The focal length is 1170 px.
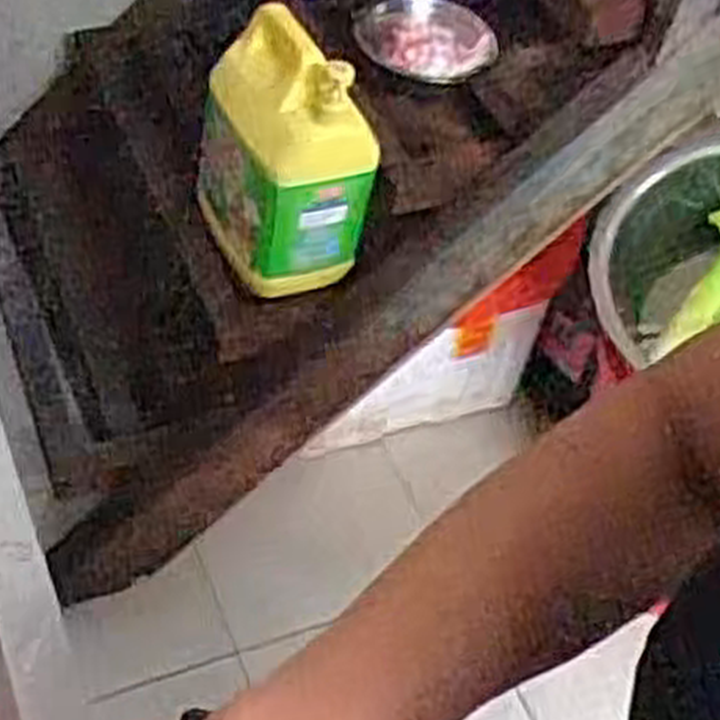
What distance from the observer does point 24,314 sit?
158.4 centimetres

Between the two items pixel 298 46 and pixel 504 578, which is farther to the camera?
pixel 298 46

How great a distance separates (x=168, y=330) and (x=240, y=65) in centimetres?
34.1

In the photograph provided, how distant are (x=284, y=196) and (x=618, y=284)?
43.8 cm

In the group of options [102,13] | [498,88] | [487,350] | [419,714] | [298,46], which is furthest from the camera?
[102,13]

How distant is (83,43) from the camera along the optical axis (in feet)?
5.946

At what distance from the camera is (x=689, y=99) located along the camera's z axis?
1.235 meters

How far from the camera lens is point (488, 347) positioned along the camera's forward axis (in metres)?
1.626

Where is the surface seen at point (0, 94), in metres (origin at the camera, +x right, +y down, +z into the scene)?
(-0.633, -0.467, 2.010)

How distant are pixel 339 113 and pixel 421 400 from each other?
589 mm

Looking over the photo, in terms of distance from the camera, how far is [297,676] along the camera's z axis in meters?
0.395

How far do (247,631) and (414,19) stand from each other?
2.574 feet

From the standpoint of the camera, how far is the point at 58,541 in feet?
4.603

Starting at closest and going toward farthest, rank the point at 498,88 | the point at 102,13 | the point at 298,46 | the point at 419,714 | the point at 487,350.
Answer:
the point at 419,714 → the point at 298,46 → the point at 498,88 → the point at 487,350 → the point at 102,13

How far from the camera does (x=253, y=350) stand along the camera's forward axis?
138.0 centimetres

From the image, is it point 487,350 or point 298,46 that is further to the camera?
point 487,350

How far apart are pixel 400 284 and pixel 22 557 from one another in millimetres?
566

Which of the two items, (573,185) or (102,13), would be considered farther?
(102,13)

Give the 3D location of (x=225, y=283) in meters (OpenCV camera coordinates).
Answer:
(-0.159, -0.091, 1.366)

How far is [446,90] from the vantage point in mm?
1345

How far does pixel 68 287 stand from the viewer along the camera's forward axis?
1473 millimetres

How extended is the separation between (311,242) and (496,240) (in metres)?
0.203

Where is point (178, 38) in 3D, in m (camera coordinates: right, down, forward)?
(-0.267, -0.472, 1.685)
